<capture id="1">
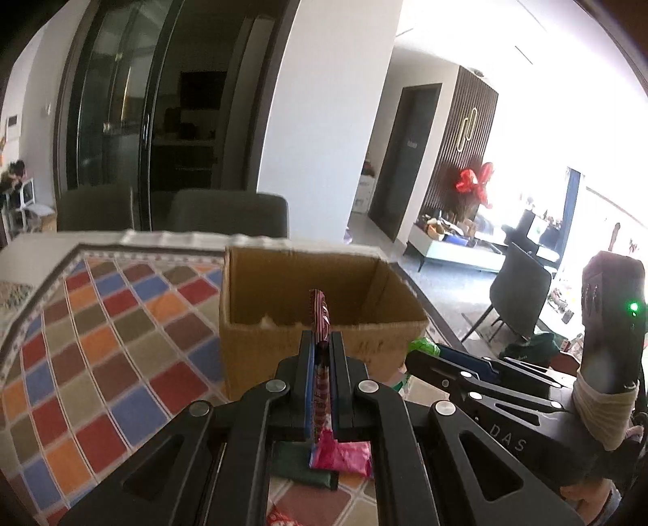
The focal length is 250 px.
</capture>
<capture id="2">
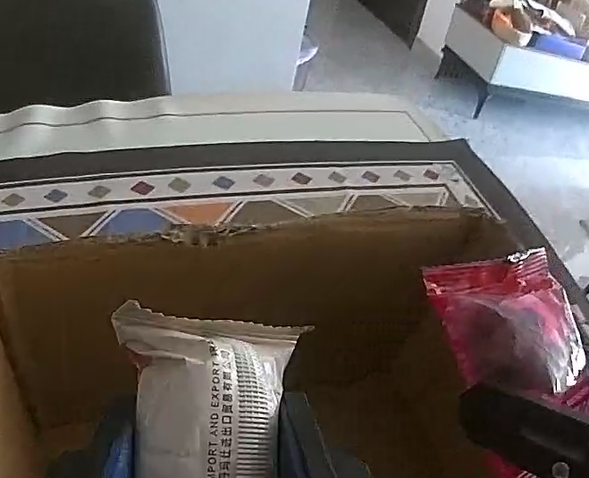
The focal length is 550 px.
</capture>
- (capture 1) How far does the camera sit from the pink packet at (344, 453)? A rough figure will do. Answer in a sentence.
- The distance between the lens and the pink packet at (344, 453) is 23 cm.
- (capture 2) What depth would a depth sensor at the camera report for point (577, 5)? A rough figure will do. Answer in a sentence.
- Relative to the camera, point (577, 5) sits at a depth of 225 cm.
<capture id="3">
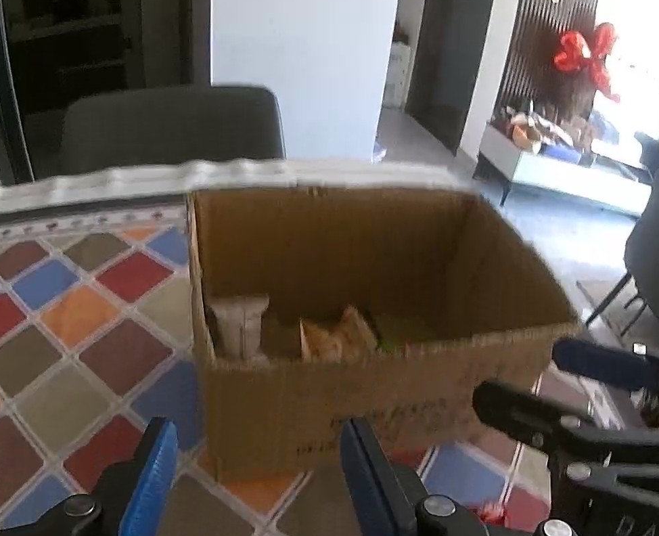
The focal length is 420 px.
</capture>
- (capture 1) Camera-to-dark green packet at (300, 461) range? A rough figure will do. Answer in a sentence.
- The distance between the lens and the dark green packet at (300, 461) is 23 cm.
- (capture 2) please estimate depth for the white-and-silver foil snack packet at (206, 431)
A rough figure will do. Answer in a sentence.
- The white-and-silver foil snack packet at (206, 431) appears at a camera distance of 10 cm.
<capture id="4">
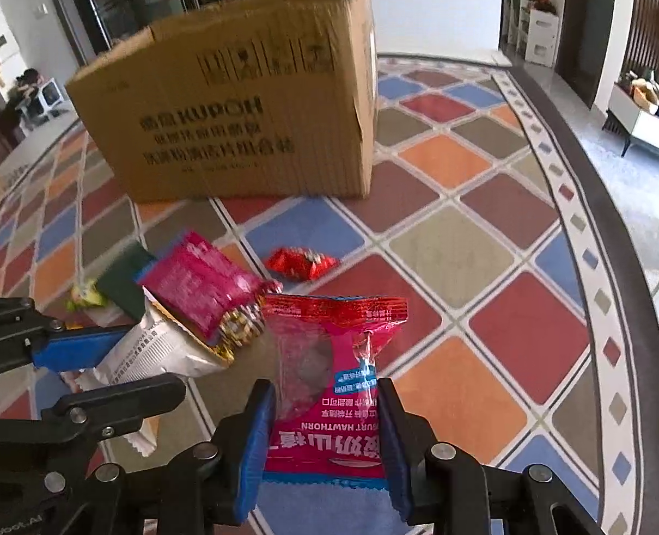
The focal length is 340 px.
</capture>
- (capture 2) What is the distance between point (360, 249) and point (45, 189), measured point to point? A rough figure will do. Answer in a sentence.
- The direct distance between point (360, 249) and point (45, 189) works out to 30 cm.
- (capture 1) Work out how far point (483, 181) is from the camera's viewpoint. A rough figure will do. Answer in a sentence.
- Point (483, 181) is at a depth of 225 cm.
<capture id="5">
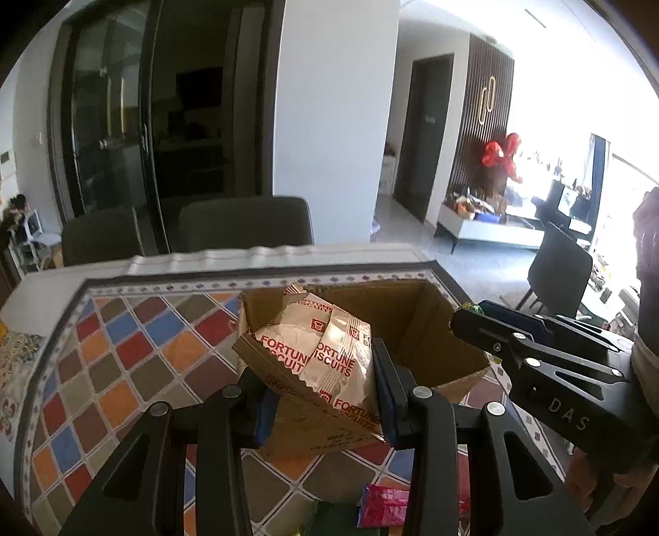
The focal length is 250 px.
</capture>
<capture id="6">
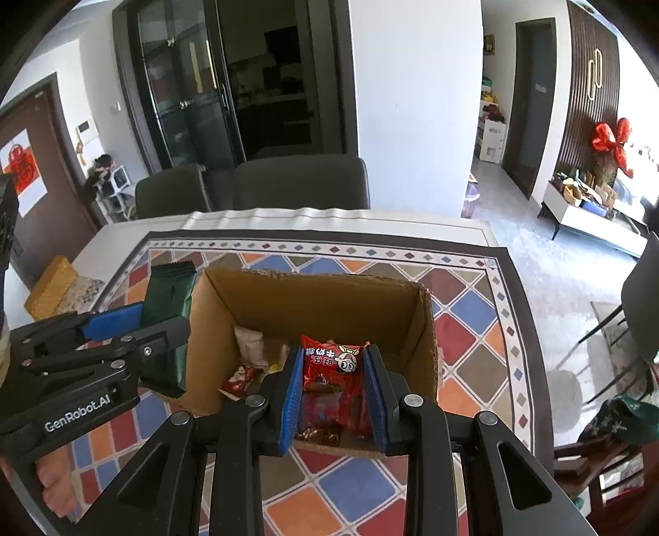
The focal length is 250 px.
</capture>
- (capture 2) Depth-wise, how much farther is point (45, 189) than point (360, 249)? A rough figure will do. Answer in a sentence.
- Point (45, 189) sits deeper in the scene than point (360, 249), by 18 cm.
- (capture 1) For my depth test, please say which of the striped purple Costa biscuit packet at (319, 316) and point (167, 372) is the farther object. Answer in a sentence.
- Of the striped purple Costa biscuit packet at (319, 316) and point (167, 372), the one farther from the camera is point (167, 372).
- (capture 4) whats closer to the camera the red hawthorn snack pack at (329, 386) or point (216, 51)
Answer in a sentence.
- Between the red hawthorn snack pack at (329, 386) and point (216, 51), the one closer to the camera is the red hawthorn snack pack at (329, 386).
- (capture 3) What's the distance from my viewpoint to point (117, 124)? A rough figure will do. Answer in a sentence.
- As far as I can tell, point (117, 124) is 58 cm from the camera.
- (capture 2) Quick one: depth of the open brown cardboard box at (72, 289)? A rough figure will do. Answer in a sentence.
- The estimated depth of the open brown cardboard box at (72, 289) from the camera is 20 cm.
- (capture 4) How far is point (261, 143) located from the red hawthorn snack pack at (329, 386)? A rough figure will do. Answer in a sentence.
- Going straight from point (261, 143) to the red hawthorn snack pack at (329, 386) covers 18 cm.
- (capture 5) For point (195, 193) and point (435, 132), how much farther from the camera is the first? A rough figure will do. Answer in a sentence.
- Relative to point (435, 132), point (195, 193) is further back by 40 cm.
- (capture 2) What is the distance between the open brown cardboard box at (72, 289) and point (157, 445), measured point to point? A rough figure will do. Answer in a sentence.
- Measured in 3D, the distance from the open brown cardboard box at (72, 289) to point (157, 445) is 11 cm.
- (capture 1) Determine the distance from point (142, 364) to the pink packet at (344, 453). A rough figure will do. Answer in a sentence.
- The direct distance between point (142, 364) and the pink packet at (344, 453) works out to 30 cm.
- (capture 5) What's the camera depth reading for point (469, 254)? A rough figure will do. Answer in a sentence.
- The estimated depth of point (469, 254) from the camera is 232 cm.
